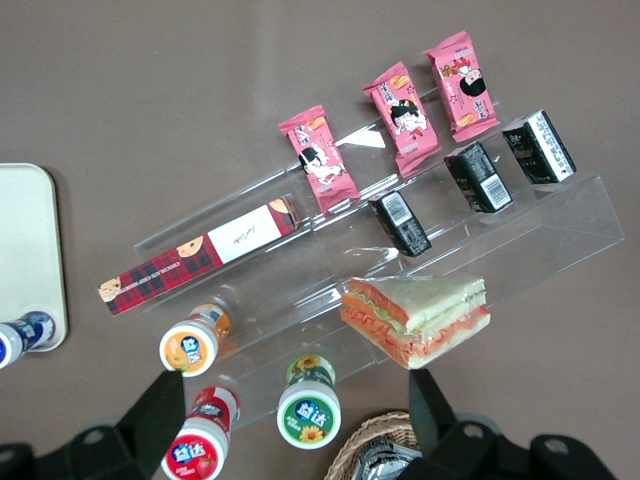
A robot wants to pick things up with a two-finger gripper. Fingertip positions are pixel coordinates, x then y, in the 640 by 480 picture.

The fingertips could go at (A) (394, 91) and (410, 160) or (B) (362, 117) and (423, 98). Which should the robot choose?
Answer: B

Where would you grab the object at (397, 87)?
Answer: [[373, 141], [428, 102]]

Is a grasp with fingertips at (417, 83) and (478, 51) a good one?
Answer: Yes

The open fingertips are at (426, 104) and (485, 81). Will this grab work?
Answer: Yes

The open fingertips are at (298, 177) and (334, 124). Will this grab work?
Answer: Yes

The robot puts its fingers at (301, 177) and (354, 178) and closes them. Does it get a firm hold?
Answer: No

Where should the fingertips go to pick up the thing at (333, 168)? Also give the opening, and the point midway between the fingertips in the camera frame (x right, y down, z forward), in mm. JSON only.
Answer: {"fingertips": [[296, 173], [344, 149]], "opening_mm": 69, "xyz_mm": [-5, -102, 495]}

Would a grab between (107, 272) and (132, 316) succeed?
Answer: No

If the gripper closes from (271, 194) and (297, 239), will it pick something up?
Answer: No

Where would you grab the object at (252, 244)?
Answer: [[192, 231], [215, 277]]

